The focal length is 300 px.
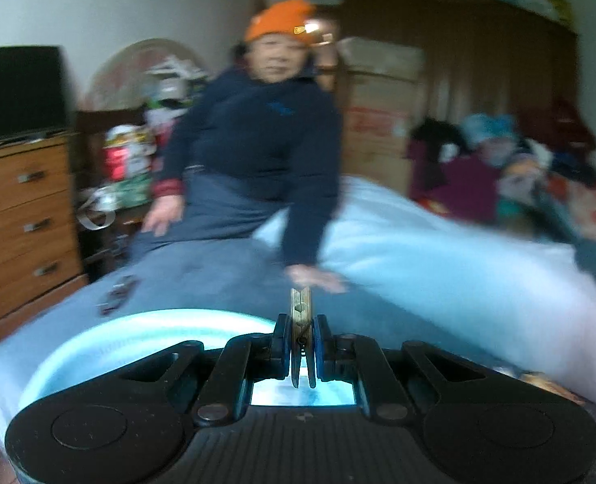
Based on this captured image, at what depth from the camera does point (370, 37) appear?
71.13 inches

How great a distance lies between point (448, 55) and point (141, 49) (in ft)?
6.759

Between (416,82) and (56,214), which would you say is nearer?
(56,214)

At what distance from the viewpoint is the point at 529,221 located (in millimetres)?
1463

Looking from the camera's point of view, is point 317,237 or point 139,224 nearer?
point 317,237

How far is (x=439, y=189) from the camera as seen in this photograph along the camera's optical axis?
1582 mm

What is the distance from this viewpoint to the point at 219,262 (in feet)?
2.557

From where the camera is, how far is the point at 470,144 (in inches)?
60.76

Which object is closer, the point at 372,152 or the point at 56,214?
the point at 56,214

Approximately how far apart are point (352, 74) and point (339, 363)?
1.952m

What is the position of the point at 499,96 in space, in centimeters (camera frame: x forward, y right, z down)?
(160.8, 140.5, -103.8)

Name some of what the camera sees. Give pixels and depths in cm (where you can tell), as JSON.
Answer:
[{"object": "pale blue quilt", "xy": [440, 256], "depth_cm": 62.5}, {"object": "wooden clothespin", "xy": [301, 315]}, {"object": "orange hat", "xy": [282, 20], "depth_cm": 63.5}]

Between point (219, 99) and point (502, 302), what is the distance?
35.68 inches

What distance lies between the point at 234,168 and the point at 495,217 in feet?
4.996

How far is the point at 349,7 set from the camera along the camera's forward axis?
1.801m

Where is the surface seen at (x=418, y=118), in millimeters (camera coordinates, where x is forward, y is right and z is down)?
(1690, 745, -780)

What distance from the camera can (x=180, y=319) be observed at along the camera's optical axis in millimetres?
375

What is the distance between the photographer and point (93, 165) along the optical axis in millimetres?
1333
